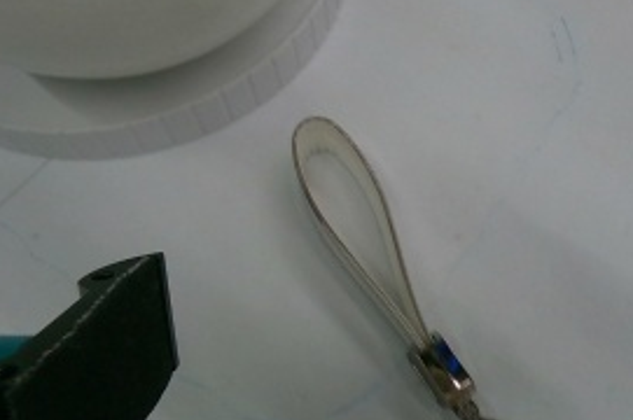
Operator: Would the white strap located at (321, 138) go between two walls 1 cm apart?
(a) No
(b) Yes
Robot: (a) No
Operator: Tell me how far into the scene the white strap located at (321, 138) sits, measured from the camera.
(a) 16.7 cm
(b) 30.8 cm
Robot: (a) 16.7 cm
